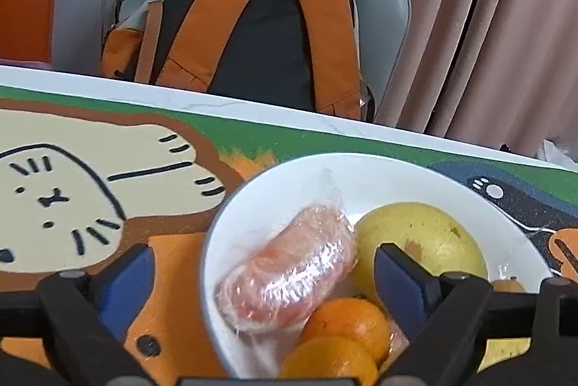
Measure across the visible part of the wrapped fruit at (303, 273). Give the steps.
True span ≈ 3.9 cm
Endpoints: (269, 240), (328, 297)
Span in pixels = √((328 − 269)² + (297 − 240)²) = 82 px
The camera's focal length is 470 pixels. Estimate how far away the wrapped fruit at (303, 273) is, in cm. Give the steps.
Depth = focal length × true span / span in pixels = 470 × 3.9 / 82 = 22.4 cm
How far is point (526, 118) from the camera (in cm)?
167.4
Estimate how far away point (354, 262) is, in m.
0.221
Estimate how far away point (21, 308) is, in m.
0.085
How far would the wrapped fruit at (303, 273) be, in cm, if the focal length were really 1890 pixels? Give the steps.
Depth = focal length × true span / span in pixels = 1890 × 3.9 / 82 = 89.9 cm
